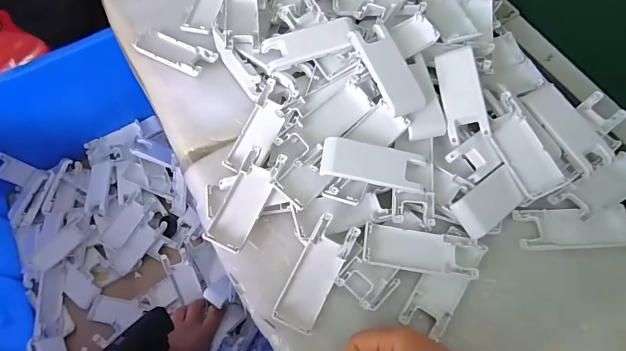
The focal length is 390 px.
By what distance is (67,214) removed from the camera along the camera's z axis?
0.670 metres

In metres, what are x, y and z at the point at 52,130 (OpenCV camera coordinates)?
(-0.442, -0.076, 0.670)

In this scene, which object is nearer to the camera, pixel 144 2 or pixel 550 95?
pixel 550 95

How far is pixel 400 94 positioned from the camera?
0.385 metres

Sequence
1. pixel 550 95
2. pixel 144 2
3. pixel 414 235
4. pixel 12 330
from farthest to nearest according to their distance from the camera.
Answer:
pixel 12 330
pixel 144 2
pixel 550 95
pixel 414 235

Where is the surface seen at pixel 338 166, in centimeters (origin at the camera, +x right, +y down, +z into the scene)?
(2.4, -0.8, 36.8)

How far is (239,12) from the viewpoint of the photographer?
46.5 centimetres

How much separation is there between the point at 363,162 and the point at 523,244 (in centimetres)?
17.0

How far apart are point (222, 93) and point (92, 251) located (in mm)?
402

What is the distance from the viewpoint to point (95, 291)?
644 millimetres

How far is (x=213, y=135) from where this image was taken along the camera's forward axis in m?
0.442

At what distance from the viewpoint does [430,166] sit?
0.388 meters

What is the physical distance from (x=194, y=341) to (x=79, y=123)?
431 mm

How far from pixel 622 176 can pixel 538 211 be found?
9.2 centimetres

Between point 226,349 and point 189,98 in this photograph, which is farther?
point 226,349

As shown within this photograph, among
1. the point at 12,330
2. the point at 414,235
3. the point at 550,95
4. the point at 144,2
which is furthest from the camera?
the point at 12,330

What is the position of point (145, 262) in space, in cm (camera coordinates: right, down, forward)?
(-27.8, 14.4, 65.5)

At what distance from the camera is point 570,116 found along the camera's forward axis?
0.401 metres

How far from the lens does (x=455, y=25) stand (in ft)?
1.465

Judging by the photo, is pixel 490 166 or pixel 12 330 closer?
pixel 490 166

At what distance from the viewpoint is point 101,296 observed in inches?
24.77

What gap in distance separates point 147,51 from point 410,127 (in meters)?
0.325

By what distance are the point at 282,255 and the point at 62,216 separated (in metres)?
0.486
